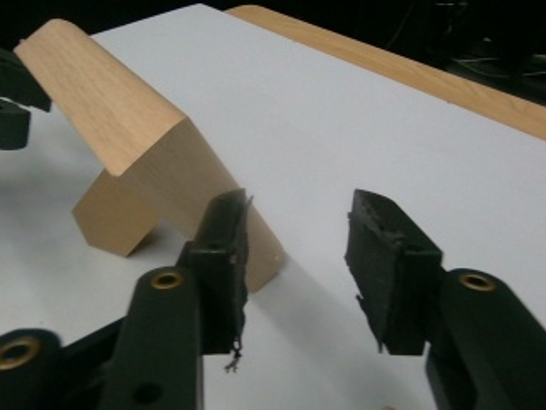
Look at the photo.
Taking 8 centimetres as the threshold, is the surface at (x=24, y=79) beyond it from the camera?
[a] Yes
[b] No
=> [a]
Which is nearer in depth, the surface at (x=229, y=23) or the surface at (x=471, y=146)?
[a] the surface at (x=229, y=23)
[b] the surface at (x=471, y=146)
=> [b]
Please compute the straight-line distance between the surface at (x=229, y=23) and the surface at (x=471, y=146).
[a] 35.4 centimetres
[b] 19.2 centimetres
=> [a]
From the surface at (x=140, y=127), how far is the surface at (x=335, y=270)?
[a] 20.7 centimetres
[b] 14.3 centimetres
=> [b]
